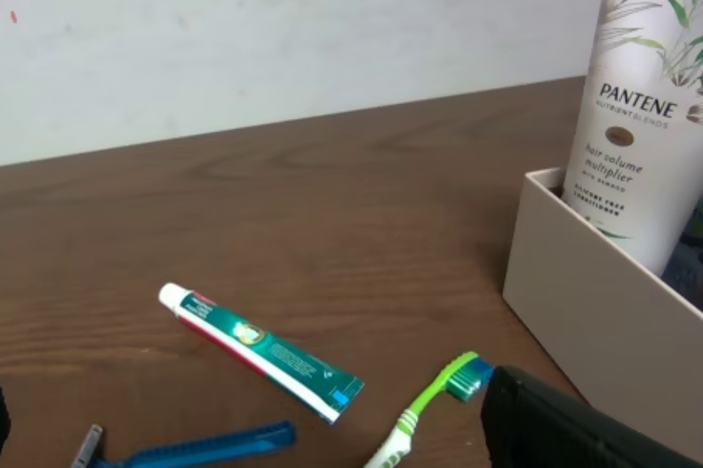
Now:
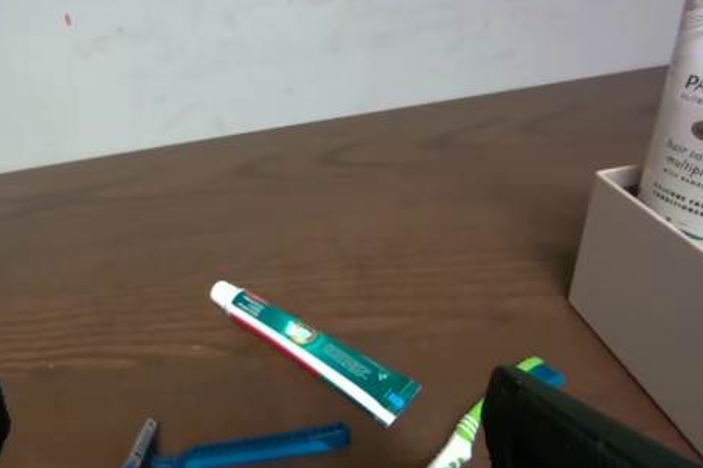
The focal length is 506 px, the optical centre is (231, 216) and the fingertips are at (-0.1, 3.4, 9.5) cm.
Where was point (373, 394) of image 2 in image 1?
[318, 392]
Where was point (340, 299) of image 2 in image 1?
[288, 300]
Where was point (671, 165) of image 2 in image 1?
[589, 167]
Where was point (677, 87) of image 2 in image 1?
[593, 95]
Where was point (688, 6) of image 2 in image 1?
[601, 20]
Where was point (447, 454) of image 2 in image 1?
[388, 449]
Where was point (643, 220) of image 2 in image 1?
[566, 220]
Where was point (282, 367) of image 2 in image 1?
[229, 367]
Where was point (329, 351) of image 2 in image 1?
[276, 350]
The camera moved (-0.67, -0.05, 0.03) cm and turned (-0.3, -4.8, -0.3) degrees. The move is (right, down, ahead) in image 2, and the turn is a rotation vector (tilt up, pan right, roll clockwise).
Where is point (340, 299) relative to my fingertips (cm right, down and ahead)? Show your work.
Match in image 1: (288, 300)
Lens distortion: small
With the camera's turn undone = (288, 300) rotated by (0.3, 4.8, 0.3) degrees = (331, 299)
Disparity in x = 331 - 340 = -9 px, too small to triangulate
Estimated depth: about 34.9 cm
Right of the camera = (x - centre x) * depth / focal length = (340 - 231) * 34.9 / 506 = 7.5 cm
Down from the camera = (y - centre y) * depth / focal length = (299 - 216) * 34.9 / 506 = 5.7 cm
From the fingertips = (right, down, depth) - fingertips = (7.5, 5.7, 34.9) - (-0.1, 3.4, 9.5) = (7.6, 2.3, 25.4) cm
Between the fingers? no
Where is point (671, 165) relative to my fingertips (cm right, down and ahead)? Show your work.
Match in image 1: (589, 167)
Lens distortion: small, but the parallax is too slight for a reliable depth
Estimated depth: about 22.2 cm
Right of the camera: about 19.6 cm
Down from the camera: about -2.3 cm
From the fingertips = (right, down, depth) - fingertips = (19.6, -2.3, 22.2) - (-0.1, 3.4, 9.5) = (19.7, -5.7, 12.7) cm
Between the fingers? no
